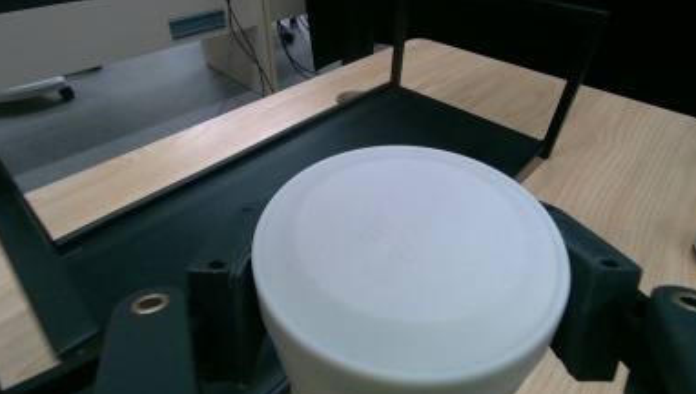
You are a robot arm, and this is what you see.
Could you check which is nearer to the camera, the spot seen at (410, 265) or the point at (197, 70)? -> the spot seen at (410, 265)
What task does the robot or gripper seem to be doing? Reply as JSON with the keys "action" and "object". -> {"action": "gripping or moving", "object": "round white object"}
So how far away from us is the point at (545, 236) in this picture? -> 0.07 metres
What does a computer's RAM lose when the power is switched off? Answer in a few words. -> The data stored in it.
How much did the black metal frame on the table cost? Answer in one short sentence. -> I can't tell its price from a photo.
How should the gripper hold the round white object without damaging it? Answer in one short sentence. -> Grip it evenly from both sides, with just enough force to keep it from slipping.
